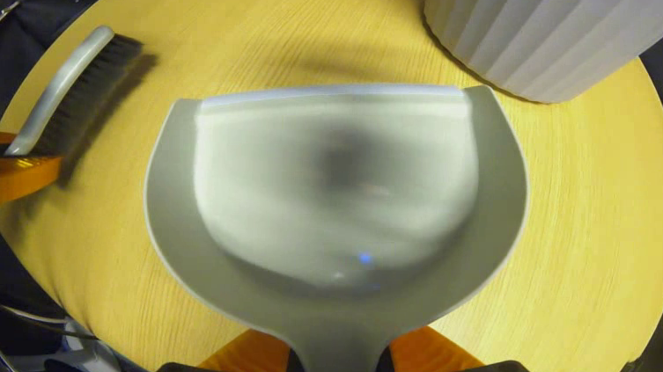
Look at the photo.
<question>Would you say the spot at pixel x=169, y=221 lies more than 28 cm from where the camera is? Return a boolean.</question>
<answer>false</answer>
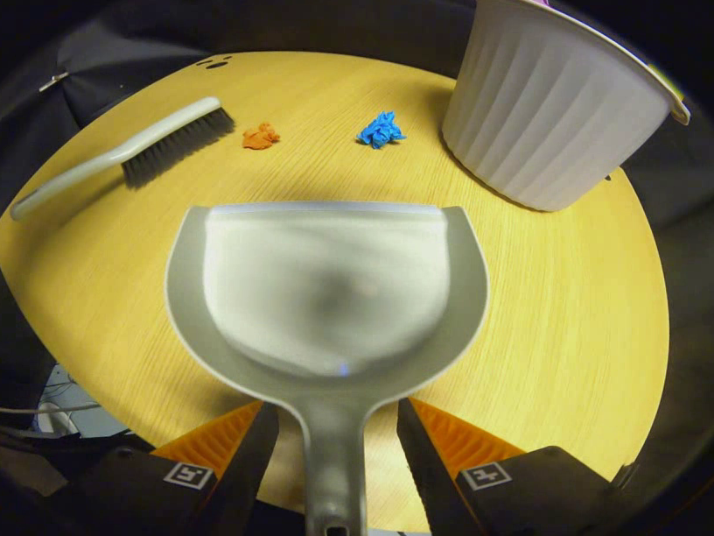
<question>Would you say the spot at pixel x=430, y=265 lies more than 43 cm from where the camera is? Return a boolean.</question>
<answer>false</answer>
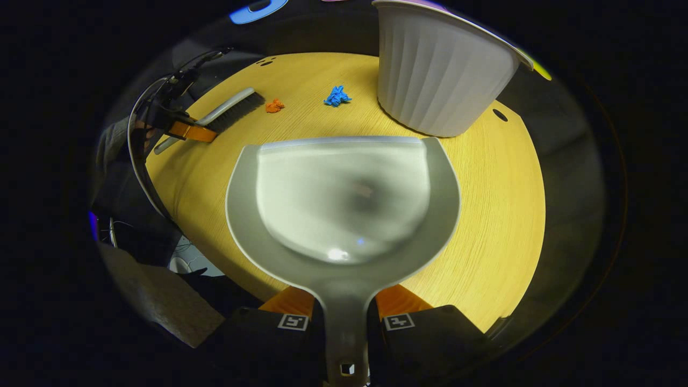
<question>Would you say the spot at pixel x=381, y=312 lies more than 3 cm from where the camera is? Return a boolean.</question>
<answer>true</answer>
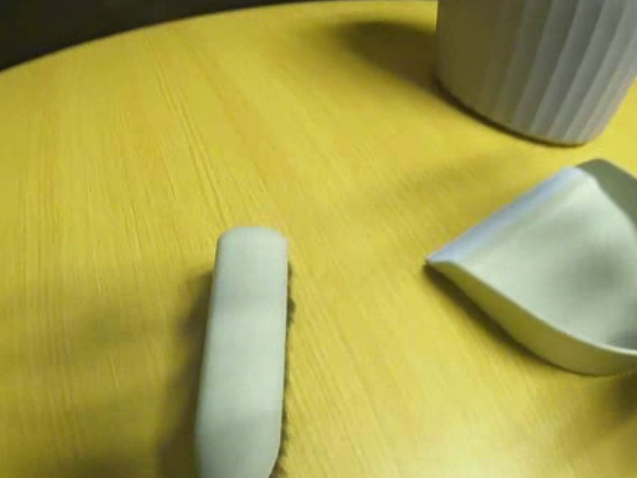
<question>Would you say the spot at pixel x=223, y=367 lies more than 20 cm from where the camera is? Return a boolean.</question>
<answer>false</answer>
